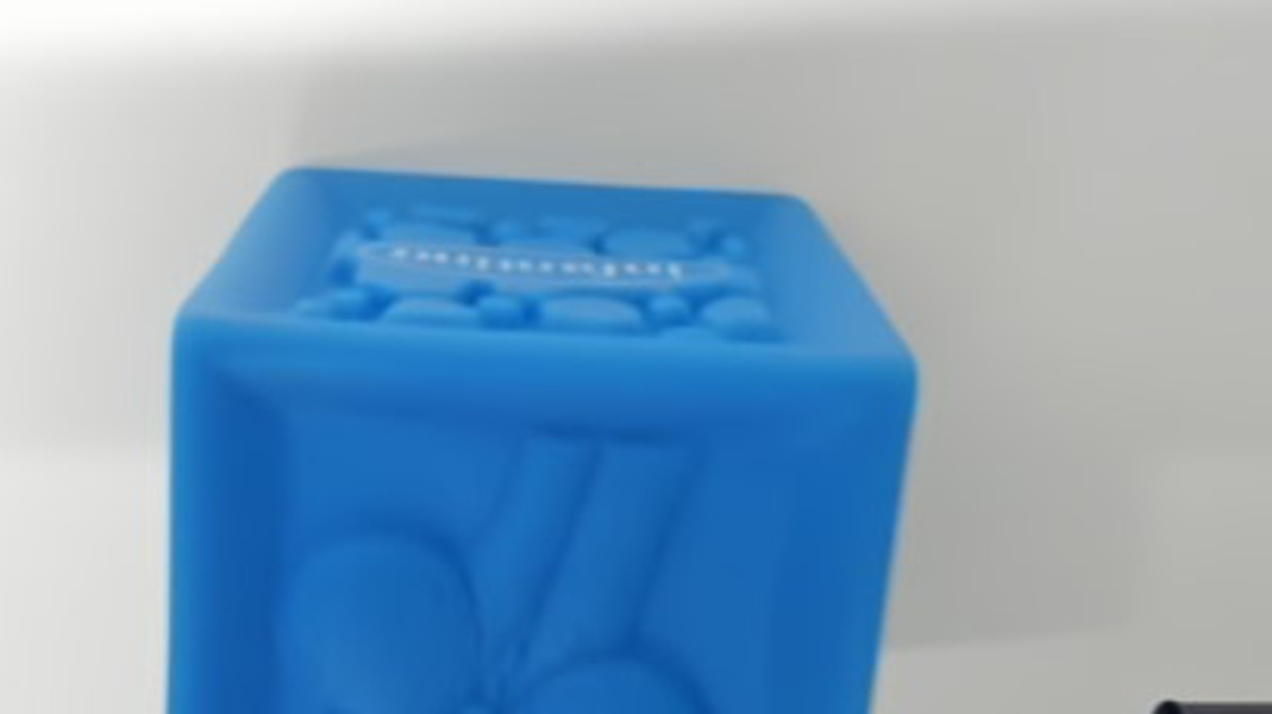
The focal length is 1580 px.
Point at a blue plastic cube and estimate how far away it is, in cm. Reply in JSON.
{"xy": [537, 455], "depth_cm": 11.7}
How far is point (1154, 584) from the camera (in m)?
0.174
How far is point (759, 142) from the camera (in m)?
0.160
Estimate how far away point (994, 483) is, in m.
0.171
